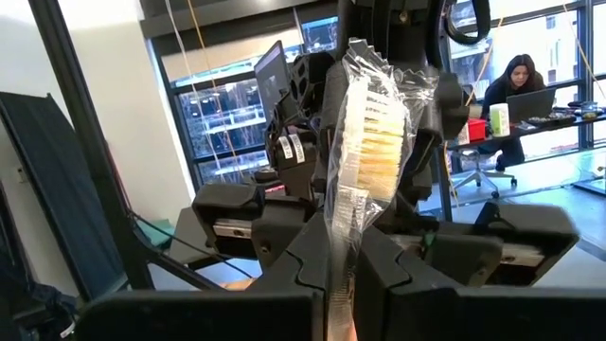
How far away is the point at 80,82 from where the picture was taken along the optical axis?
57.9 centimetres

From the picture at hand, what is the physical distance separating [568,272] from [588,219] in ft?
2.590

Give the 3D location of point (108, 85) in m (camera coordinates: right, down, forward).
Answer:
(-2.221, -0.941, 3.344)

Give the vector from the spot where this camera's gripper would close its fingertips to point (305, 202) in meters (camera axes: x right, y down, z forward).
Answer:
(-0.013, -0.002, 0.054)

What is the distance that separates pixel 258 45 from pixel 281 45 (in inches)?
107.54

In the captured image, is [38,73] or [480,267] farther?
[38,73]

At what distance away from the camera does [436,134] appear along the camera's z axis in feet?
0.419

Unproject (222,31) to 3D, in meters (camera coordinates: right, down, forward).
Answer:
(-0.983, -1.569, 3.428)

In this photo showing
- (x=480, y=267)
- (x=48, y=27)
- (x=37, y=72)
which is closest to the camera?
(x=480, y=267)

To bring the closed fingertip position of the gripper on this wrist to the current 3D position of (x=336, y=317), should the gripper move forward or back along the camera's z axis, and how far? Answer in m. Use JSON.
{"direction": "back", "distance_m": 0.022}

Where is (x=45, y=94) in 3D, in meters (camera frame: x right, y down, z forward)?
(-2.429, -0.705, 2.781)

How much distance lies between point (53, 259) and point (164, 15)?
2608 mm

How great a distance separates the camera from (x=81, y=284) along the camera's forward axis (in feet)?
8.076

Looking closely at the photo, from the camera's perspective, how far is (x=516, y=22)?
3.271 meters

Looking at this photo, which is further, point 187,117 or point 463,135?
point 187,117

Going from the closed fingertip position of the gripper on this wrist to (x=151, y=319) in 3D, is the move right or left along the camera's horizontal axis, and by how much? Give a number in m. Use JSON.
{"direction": "left", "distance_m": 0.029}

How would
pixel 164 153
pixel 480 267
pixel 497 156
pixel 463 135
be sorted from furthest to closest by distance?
pixel 164 153
pixel 497 156
pixel 463 135
pixel 480 267

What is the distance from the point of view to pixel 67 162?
262.1 cm

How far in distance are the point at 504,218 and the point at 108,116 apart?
4.081 meters

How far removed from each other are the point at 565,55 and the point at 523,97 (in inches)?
73.17

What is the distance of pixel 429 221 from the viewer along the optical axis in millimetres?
155

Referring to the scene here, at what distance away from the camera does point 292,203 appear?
163 mm

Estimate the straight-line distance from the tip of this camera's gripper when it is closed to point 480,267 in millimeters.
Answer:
76

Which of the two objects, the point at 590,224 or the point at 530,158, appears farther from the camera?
the point at 530,158

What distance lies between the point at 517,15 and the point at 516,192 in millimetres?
1928

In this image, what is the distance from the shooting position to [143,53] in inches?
131.91

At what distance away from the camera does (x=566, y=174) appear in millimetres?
3093
